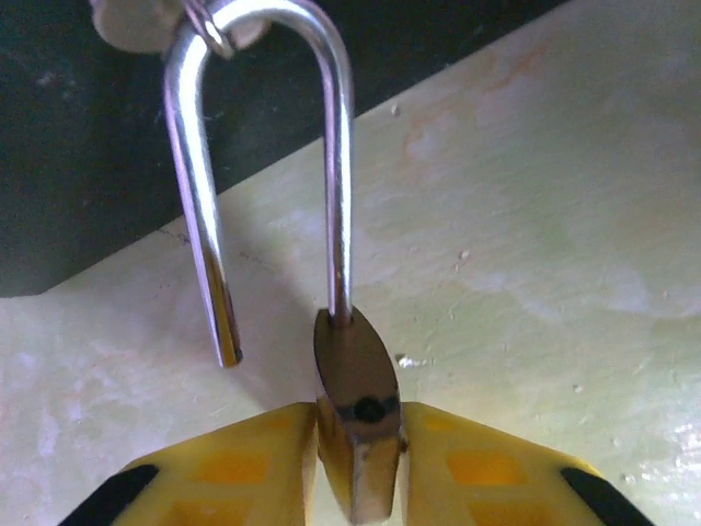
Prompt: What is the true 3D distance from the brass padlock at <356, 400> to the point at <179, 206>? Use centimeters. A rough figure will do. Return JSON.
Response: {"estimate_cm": 7}

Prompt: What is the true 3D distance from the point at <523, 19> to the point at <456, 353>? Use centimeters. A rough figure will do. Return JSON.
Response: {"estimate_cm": 7}

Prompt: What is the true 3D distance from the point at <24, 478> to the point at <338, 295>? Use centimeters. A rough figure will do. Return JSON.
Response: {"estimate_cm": 13}

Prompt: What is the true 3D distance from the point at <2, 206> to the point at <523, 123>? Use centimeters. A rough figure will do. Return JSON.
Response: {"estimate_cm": 10}

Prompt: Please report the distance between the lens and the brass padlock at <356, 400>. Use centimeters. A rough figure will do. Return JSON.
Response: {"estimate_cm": 7}

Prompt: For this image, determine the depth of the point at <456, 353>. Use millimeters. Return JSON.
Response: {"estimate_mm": 93}

